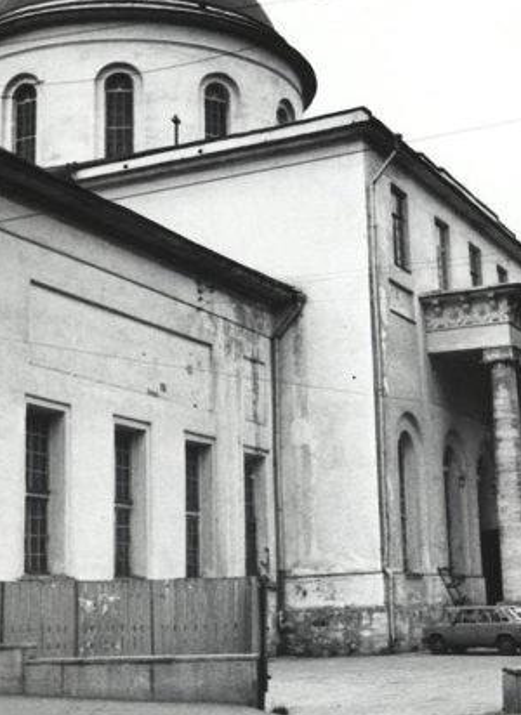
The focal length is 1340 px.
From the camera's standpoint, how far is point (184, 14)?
3649 cm

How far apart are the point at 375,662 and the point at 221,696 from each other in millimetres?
10509

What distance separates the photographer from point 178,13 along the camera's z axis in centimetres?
3642

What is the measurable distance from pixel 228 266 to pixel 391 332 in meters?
4.73

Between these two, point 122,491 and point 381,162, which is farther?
point 381,162

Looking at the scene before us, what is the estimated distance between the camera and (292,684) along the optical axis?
21.6 m

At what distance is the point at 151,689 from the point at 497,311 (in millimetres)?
18257

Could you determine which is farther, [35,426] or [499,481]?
[499,481]

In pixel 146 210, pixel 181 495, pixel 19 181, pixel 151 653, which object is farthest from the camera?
pixel 146 210

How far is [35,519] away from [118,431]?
3.33 metres

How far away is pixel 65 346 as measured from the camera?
24524mm

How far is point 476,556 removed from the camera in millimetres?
36460

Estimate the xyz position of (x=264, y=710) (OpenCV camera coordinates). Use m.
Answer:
(0.05, 4.36, 16.81)

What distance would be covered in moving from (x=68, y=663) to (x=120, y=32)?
2289cm

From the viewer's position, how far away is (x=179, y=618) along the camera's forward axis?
18.1m

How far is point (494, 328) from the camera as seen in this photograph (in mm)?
33158

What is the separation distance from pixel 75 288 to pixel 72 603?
8311 millimetres

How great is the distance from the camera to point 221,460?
29.3 meters

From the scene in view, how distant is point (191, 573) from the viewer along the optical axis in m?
28.6

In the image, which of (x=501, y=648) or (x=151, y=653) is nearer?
(x=151, y=653)

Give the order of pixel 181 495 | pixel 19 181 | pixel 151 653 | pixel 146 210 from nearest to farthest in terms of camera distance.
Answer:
pixel 151 653
pixel 19 181
pixel 181 495
pixel 146 210

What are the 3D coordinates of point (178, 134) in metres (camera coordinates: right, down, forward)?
(-2.24, -6.05, 36.17)

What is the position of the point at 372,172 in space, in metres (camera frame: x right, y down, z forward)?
(2.67, -4.41, 31.93)
